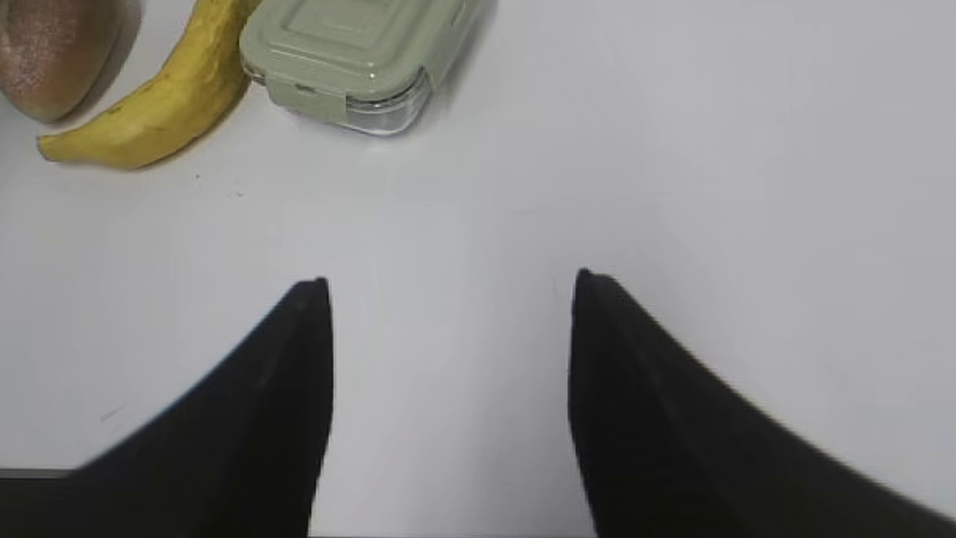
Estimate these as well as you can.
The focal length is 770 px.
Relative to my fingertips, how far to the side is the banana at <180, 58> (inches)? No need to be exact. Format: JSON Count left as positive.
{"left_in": 6}
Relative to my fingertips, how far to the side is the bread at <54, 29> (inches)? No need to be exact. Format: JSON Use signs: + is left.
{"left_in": 8}
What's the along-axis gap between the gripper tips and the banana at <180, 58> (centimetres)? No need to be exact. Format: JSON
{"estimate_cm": 32}
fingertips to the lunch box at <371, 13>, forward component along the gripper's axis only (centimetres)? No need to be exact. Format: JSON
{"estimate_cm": 30}
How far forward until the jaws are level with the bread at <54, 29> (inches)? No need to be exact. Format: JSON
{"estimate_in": 13}
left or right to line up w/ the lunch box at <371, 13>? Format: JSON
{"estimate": "left"}
